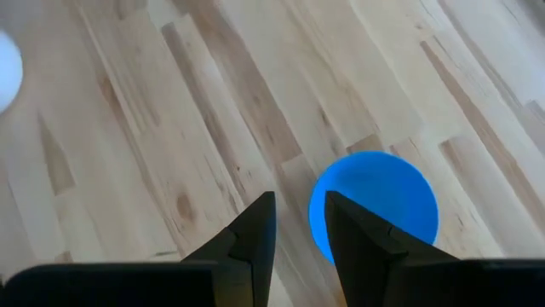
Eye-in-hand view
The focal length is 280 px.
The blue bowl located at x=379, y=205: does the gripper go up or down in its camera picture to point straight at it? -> Down.
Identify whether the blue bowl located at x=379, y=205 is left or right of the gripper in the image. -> Right.
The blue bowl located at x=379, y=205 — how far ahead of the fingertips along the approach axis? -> Approximately 17.2 cm.
